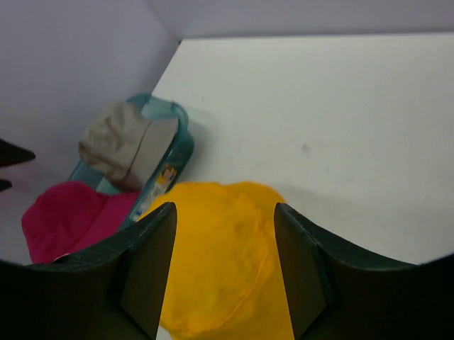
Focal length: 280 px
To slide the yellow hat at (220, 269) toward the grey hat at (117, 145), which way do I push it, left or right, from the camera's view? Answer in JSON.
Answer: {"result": "left"}
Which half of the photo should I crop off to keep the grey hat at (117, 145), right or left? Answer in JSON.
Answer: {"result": "right"}
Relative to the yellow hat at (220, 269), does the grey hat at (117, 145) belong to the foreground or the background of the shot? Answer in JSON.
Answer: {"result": "the background"}
